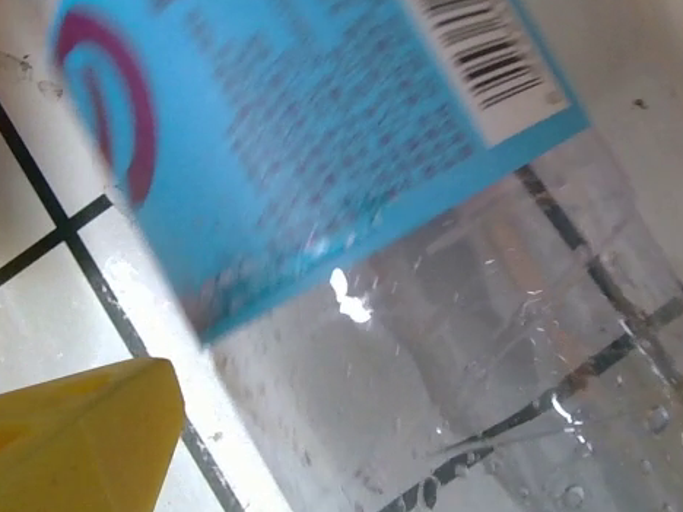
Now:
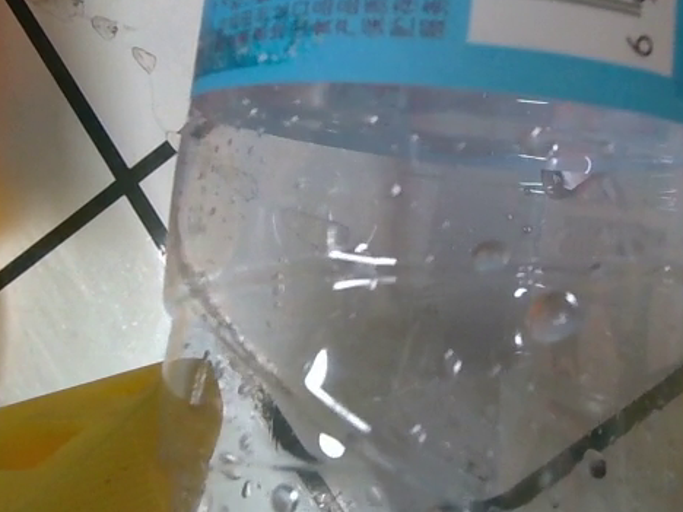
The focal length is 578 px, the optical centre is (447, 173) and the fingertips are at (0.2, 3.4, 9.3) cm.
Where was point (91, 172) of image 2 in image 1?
[34, 221]
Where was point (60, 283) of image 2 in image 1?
[0, 320]
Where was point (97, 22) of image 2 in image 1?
[43, 86]
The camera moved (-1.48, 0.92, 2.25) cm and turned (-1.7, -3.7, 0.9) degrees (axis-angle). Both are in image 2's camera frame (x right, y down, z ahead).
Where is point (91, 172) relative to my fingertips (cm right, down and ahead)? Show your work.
In image 1: (34, 221)
Lens distortion: small
With the camera's turn undone = (34, 221) rotated by (1.7, 3.7, -0.9) degrees = (89, 208)
Disparity in y = 208 − 172 = 36 px
Pixels from centre = 208 − 173 = 35 px
Depth = (focal length × move down − pixels from centre × move ahead) / disparity = (578 × 0.92 − 35 × 2.25) / 36 = (531.76 − 78.75) / 36 = 453.01 / 36 = 12.6 cm
Right of the camera = (x − centre x) × depth / focal length = (91 − 447) × 12.6 / 578 = -7.8 cm
Down from the camera = (y − centre y) × depth / focal length = (172 − 173) × 12.6 / 578 = 0.0 cm
From the fingertips = (right, down, depth) − fingertips = (-7.8, 0.0, 12.6) − (0.2, 3.4, 9.3) = (-8.0, -3.4, 3.3) cm
If I closed now, would that point be between the fingertips? no
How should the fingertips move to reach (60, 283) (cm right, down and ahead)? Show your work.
In image 1: (0, 320)
Lens distortion: small
With the camera's turn undone = (0, 320) rotated by (1.7, 3.7, -0.9) degrees = (62, 302)
Disparity in y = 302 − 283 = 19 px
Pixels from centre = 302 − 173 = 129 px
Depth = (focal length × move down − pixels from centre × move ahead) / disparity = (578 × 0.92 − 129 × 2.25) / 19 = (531.76 − 290.25) / 19 = 241.51 / 19 = 12.7 cm
Right of the camera = (x − centre x) × depth / focal length = (60 − 447) × 12.7 / 578 = -8.5 cm
Down from the camera = (y − centre y) × depth / focal length = (283 − 173) × 12.7 / 578 = 2.4 cm
From the fingertips = (right, down, depth) − fingertips = (-8.5, 2.4, 12.7) − (0.2, 3.4, 9.3) = (-8.7, -1.0, 3.4) cm
If I closed now, would that point be between the fingertips? no
